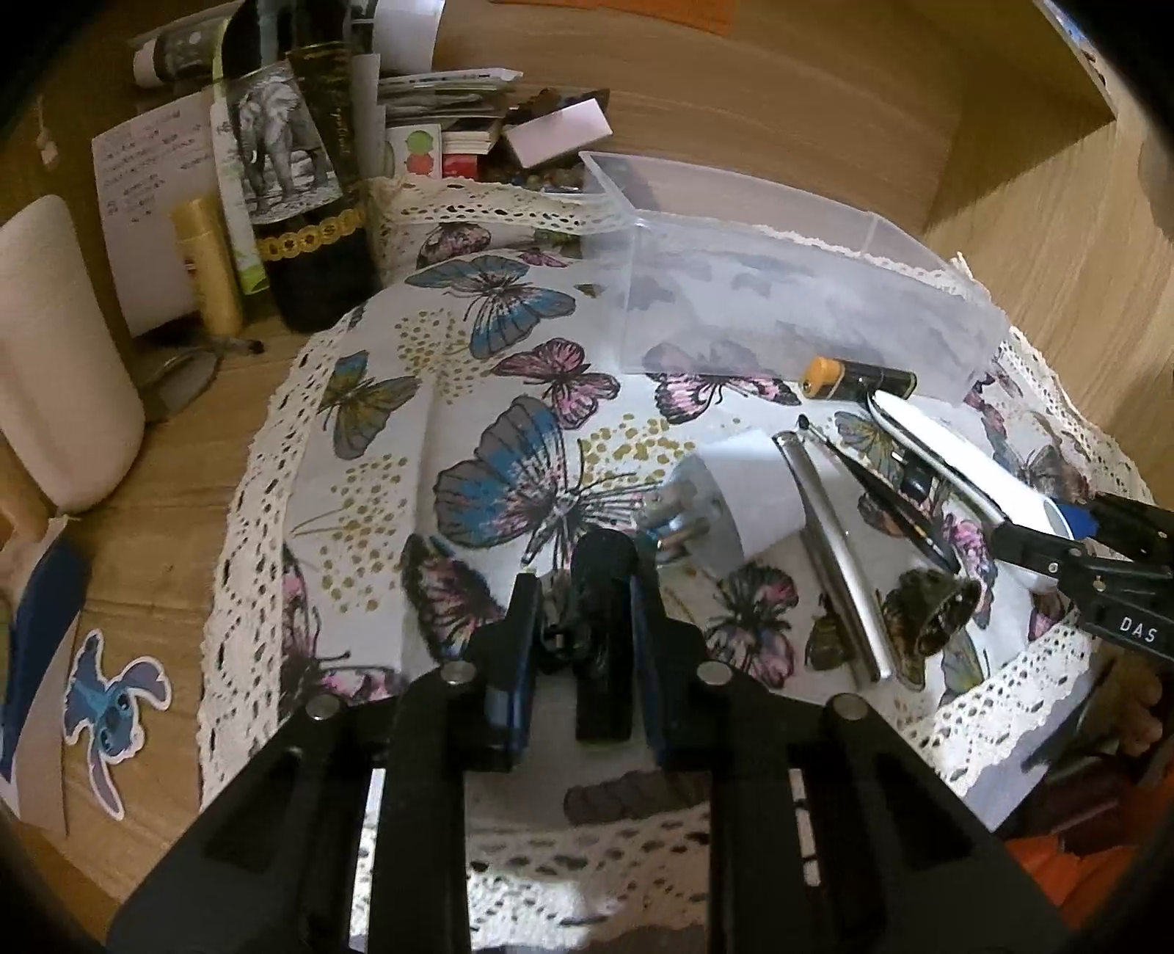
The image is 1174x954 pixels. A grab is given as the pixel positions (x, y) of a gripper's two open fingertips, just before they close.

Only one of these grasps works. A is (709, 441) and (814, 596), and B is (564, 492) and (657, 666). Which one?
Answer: A

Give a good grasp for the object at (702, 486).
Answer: [[632, 477], [806, 581]]

